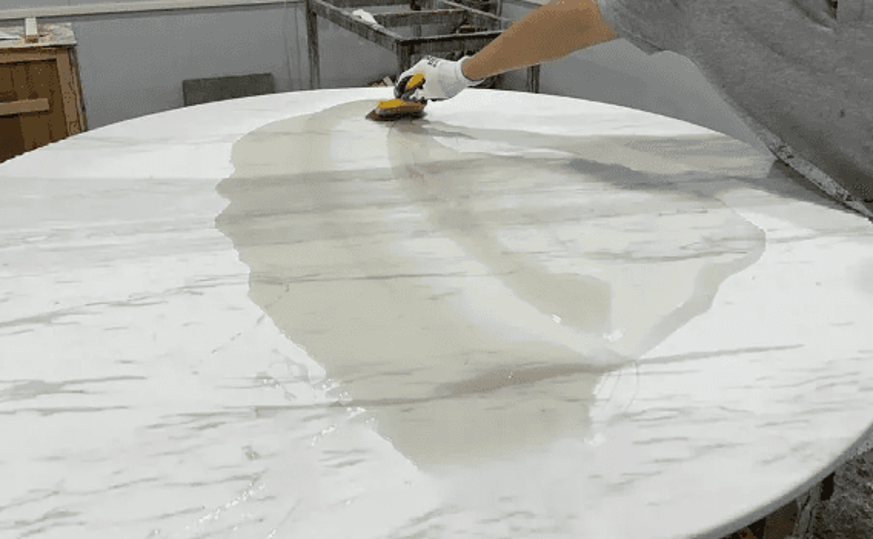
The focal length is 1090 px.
(1) Quick one: depth of the handheld polishing tool?
[A] 1.43 m
[B] 2.17 m
[C] 5.03 m
[D] 3.31 m
Solution: [B]
(2) Find the real distance, not the image one, between the handheld polishing tool @ (401, 103) and the white work glove @ (435, 80).
[A] 0.09 m
[B] 0.13 m
Solution: [A]
(3) distance from camera to the spot at (657, 241)?
[A] 0.95 m
[B] 2.95 m
[C] 1.67 m
[D] 5.20 m
Solution: [C]
(4) camera distance: the spot at (753, 83) less than the white work glove?
[A] Yes
[B] No
Solution: [A]
(5) how far is it the spot at (753, 83) to the spot at (552, 446)
[A] 0.80 m
[B] 2.35 m
[C] 1.37 m
[D] 0.47 m
Solution: [A]
(6) Length of the straight line joining the spot at (657, 241) and the spot at (578, 9)?
[A] 0.85 m
[B] 0.31 m
[C] 0.52 m
Solution: [C]
